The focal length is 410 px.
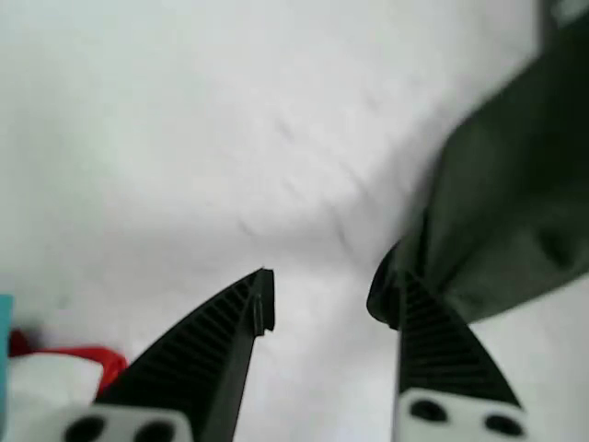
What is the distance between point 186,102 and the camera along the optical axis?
0.18 metres

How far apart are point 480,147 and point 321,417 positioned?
0.14 meters

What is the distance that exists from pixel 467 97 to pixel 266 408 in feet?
0.55

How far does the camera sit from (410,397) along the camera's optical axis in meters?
0.08

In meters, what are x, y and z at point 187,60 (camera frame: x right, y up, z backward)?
(-0.046, 0.069, -0.181)

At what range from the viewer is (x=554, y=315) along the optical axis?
6.92 inches

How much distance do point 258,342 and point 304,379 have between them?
0.091 feet

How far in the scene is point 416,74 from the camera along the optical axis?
170mm

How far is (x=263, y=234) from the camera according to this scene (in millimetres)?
188

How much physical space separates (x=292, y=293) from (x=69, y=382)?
101 mm

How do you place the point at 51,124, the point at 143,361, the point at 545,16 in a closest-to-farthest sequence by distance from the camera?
the point at 143,361
the point at 545,16
the point at 51,124

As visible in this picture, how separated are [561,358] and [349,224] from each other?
107 mm

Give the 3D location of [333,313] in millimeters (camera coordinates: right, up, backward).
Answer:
(18, -42, -189)

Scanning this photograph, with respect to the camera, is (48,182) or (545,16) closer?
(545,16)

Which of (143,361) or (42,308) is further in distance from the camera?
(42,308)

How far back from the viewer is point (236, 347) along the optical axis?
10.0cm

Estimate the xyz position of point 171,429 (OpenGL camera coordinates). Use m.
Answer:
(-0.021, -0.036, -0.072)

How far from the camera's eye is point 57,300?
0.21m

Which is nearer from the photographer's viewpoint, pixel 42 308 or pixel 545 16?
pixel 545 16

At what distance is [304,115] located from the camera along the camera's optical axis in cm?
17.8

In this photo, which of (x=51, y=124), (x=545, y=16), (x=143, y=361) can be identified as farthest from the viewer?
(x=51, y=124)

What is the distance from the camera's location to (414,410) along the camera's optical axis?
0.07 meters

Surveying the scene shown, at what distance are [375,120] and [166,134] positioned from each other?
0.09m
